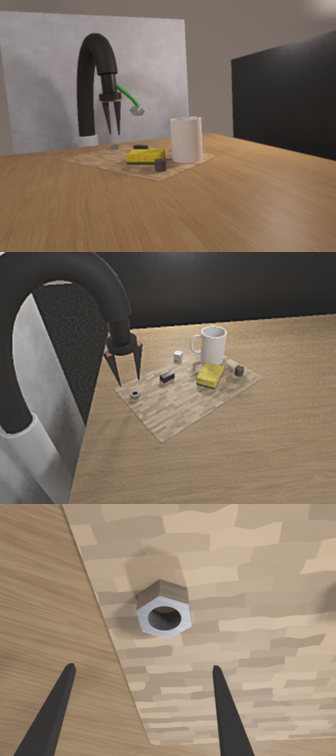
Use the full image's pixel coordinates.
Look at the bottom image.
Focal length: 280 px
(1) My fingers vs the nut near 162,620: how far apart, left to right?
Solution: 0.6 cm right
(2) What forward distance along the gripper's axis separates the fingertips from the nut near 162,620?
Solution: 4.3 cm
